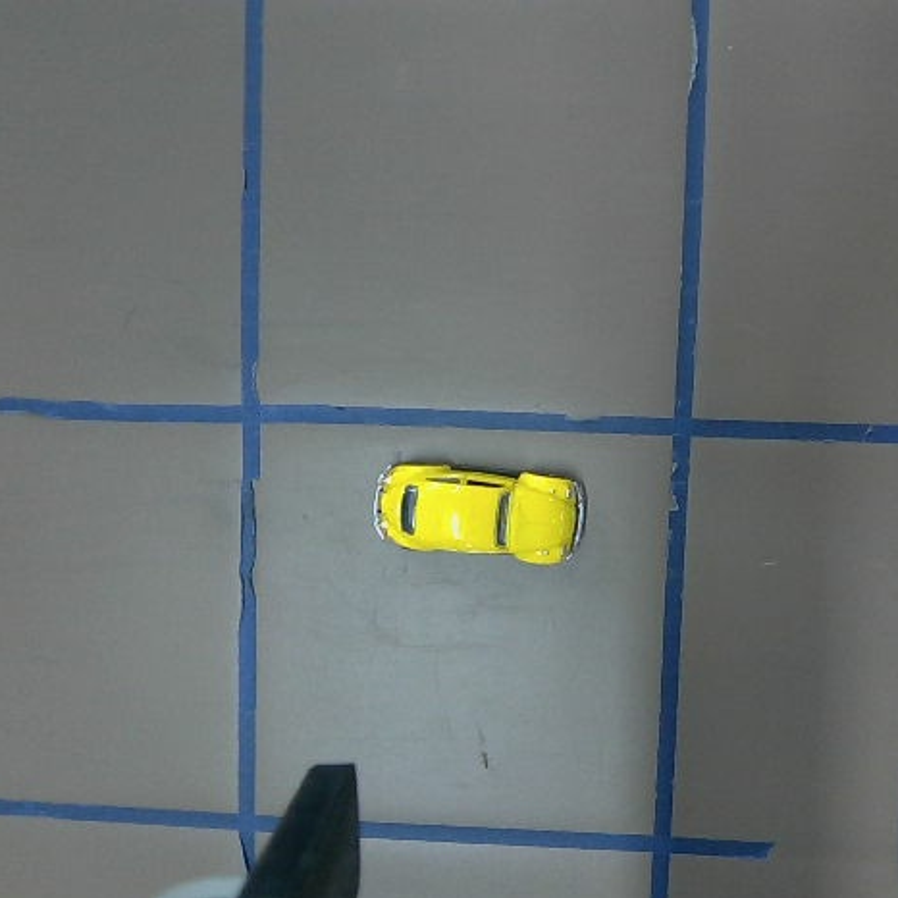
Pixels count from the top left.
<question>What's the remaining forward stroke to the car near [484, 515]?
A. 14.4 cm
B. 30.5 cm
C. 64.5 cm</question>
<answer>B</answer>
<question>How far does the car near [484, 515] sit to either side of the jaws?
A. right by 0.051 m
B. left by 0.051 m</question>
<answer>B</answer>
